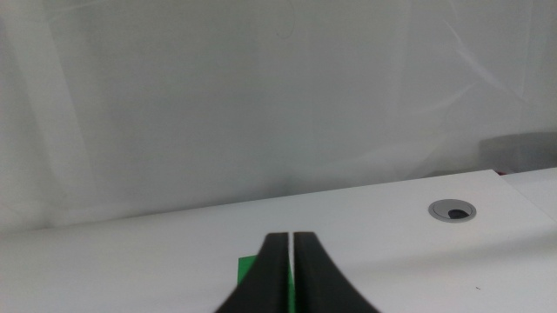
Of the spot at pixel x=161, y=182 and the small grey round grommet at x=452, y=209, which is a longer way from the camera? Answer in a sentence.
Between the spot at pixel x=161, y=182 and the small grey round grommet at x=452, y=209, the greater distance from the camera belongs to the spot at pixel x=161, y=182.

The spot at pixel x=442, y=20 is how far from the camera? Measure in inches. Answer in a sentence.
From where the picture was taken, the spot at pixel x=442, y=20 is about 21.9 inches away.

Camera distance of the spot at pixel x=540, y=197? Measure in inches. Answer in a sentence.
In camera coordinates, the spot at pixel x=540, y=197 has a depth of 21.5 inches.

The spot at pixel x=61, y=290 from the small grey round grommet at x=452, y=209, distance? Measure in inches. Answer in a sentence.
From the spot at pixel x=61, y=290 to the small grey round grommet at x=452, y=209 it is 19.7 inches.

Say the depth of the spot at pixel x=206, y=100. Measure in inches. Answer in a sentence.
In camera coordinates, the spot at pixel x=206, y=100 has a depth of 22.0 inches.

